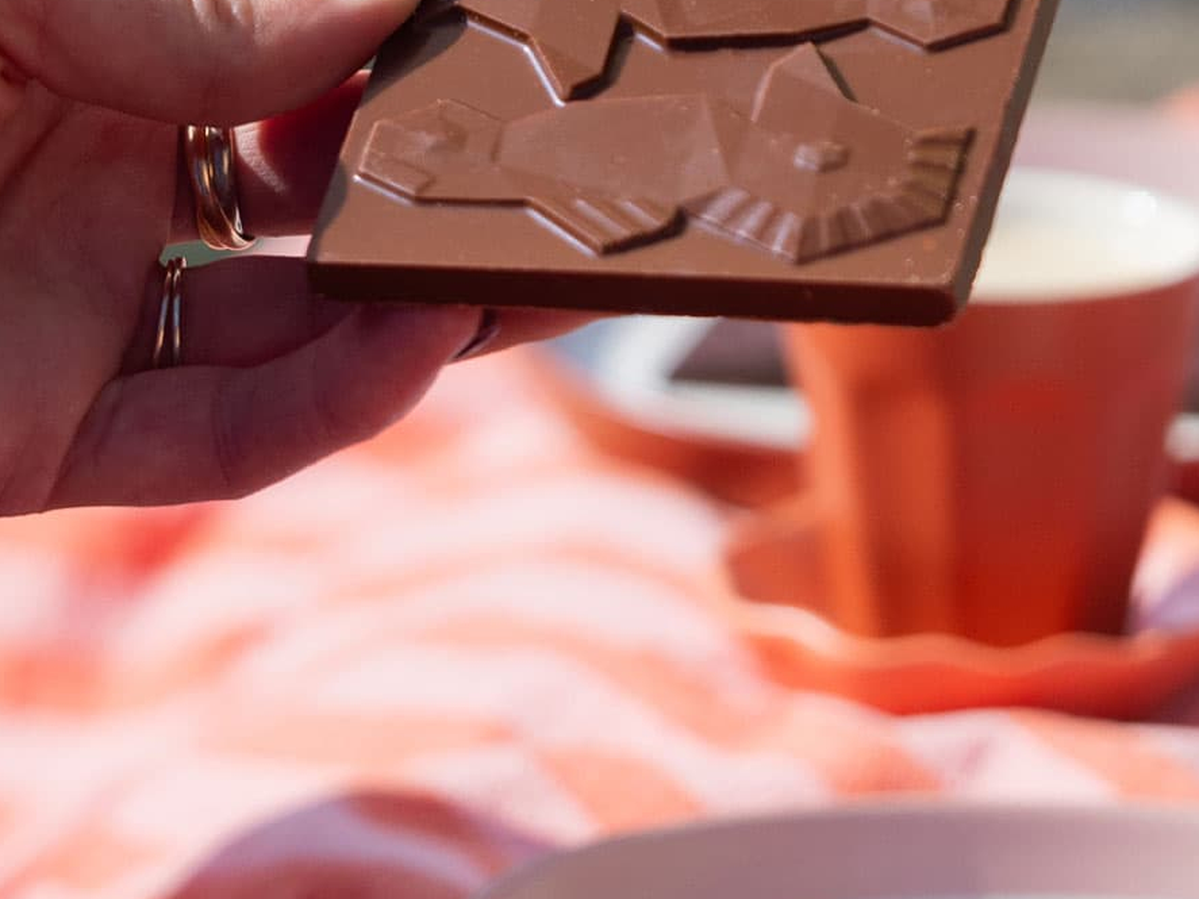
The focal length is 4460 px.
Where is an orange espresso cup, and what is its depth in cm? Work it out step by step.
Location: (1009, 425)
Endpoints: (868, 636), (1160, 198)
Apparent size = √((1160 − 868)² + (636 − 198)²) = 526 px
Physical size ≈ 8.1 cm
Distance = focal length × physical size / apparent size = 4460 × 8.1 / 526 = 68.7 cm
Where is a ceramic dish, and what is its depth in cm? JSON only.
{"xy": [860, 880], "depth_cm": 59.0}
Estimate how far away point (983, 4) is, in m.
0.56
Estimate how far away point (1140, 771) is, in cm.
65.2
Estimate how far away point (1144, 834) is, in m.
0.59
